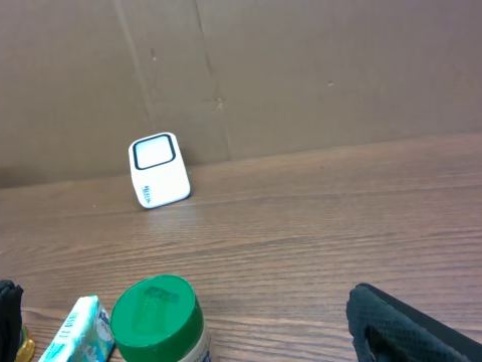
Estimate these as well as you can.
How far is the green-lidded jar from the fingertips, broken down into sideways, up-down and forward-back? left: 2.3 centimeters, down: 11.1 centimeters and forward: 8.7 centimeters
